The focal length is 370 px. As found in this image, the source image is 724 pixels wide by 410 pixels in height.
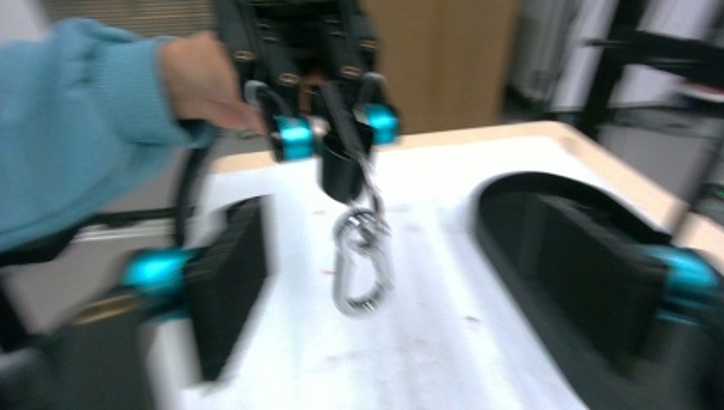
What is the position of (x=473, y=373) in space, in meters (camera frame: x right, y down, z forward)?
(0.082, 0.121, 0.267)

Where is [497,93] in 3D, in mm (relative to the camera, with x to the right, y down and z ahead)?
(731, -602, 1973)

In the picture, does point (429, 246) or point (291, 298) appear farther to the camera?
point (429, 246)

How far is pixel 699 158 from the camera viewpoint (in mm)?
1737

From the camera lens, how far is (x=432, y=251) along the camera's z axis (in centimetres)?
37.3

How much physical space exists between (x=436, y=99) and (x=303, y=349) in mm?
1845

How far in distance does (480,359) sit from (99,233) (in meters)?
1.680

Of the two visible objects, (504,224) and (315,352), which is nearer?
(315,352)

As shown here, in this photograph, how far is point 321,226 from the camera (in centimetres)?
41.6

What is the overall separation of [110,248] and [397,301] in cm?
149.1

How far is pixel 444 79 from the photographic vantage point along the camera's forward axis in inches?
74.30

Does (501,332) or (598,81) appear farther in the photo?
(598,81)

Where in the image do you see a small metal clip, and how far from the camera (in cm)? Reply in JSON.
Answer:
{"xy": [362, 263], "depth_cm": 36.4}

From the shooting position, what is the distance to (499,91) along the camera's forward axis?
1.965m

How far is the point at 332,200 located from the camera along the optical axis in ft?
1.492

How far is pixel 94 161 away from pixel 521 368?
0.344m

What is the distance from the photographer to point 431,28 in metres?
1.735

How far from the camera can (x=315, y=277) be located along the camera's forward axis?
35.2 centimetres
